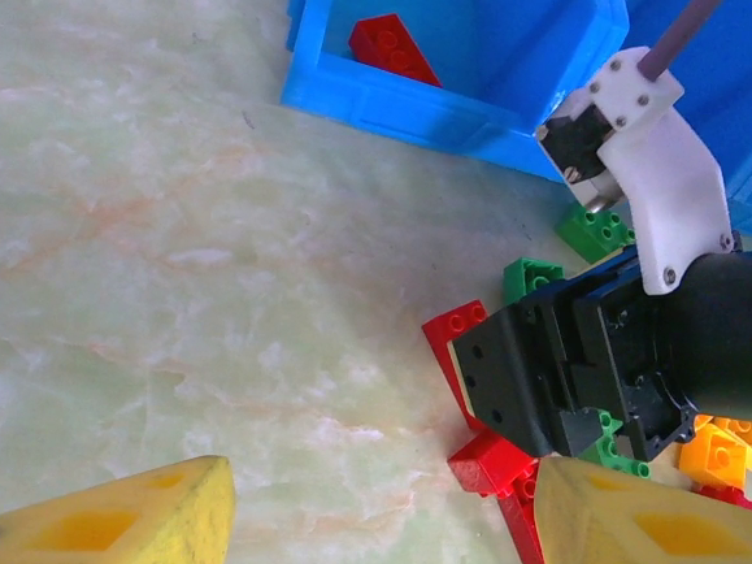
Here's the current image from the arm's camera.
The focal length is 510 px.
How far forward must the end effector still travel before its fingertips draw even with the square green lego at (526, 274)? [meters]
0.214

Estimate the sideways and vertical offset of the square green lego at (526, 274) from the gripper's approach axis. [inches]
right 3.4, down 2.9

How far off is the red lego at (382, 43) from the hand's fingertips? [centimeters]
29.0

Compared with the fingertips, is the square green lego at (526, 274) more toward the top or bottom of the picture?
top

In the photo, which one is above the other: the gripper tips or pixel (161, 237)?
pixel (161, 237)

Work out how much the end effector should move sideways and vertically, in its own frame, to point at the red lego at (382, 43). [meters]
left 0.004, up 0.052

